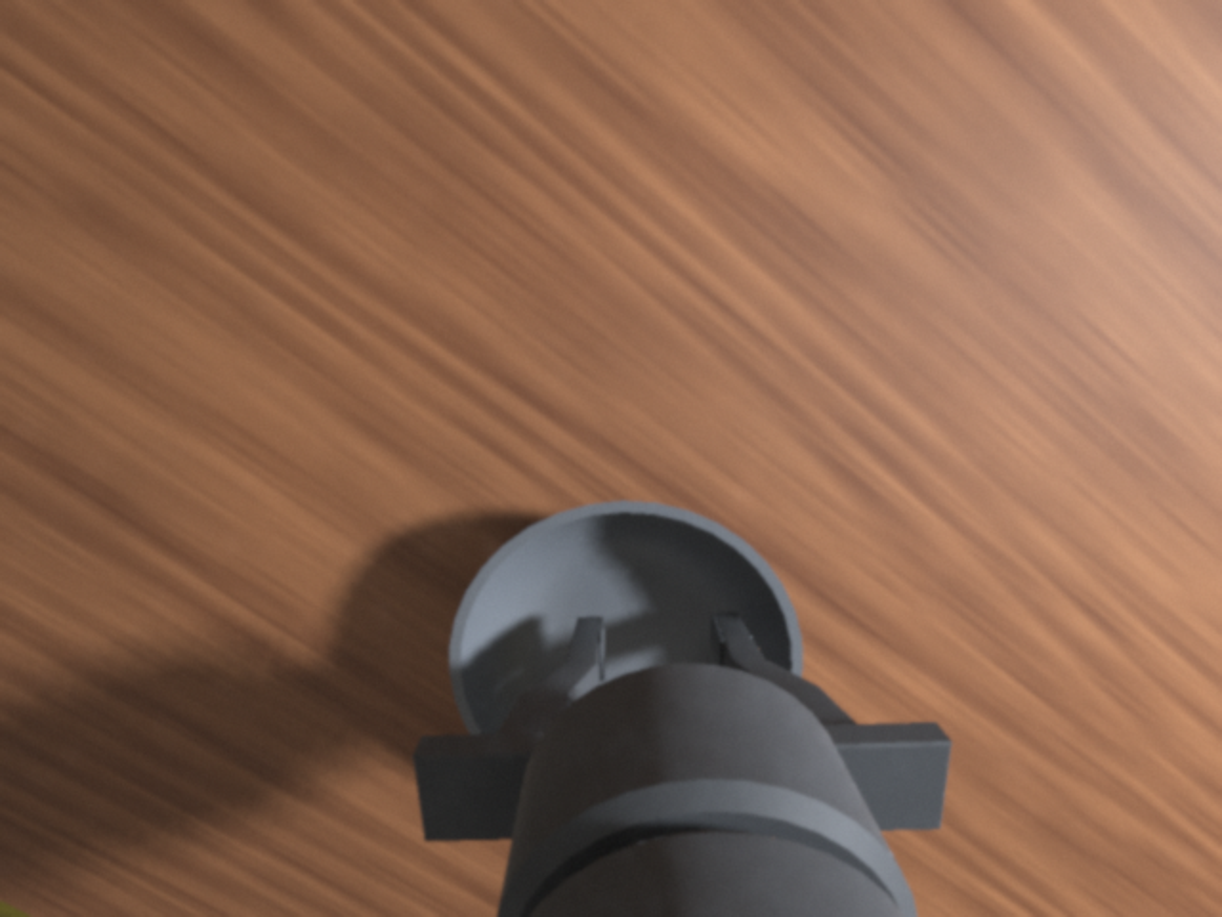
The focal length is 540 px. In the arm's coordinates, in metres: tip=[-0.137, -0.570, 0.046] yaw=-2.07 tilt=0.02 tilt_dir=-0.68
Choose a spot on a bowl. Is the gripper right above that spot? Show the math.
Bowl: pixel (621, 583)
Spot straight below the gripper: (654, 612)
Gap right in the image: about -0.010 m
Gap up in the image: about 0.010 m
Image right, in the arm's axes = (cos(yaw), sin(yaw)) = (cos(-2.07), sin(-2.07)) = (-0.479, -0.878)
Image up, in the arm's axes = (-sin(yaw), cos(yaw)) = (0.878, -0.479)
Move = gap right * image right + gap up * image up = -0.010 * (-0.479, -0.878) + 0.010 * (0.878, -0.479) = (0.014, 0.004) m
New position = tip + move = (-0.137, -0.570) + (0.014, 0.004) = (-0.123, -0.566) m
Distance to move = sqrt(0.014^2 + 0.004^2) = 0.015 m
Lined up (within 0.02 m)? 0.015 < 0.02, so yes
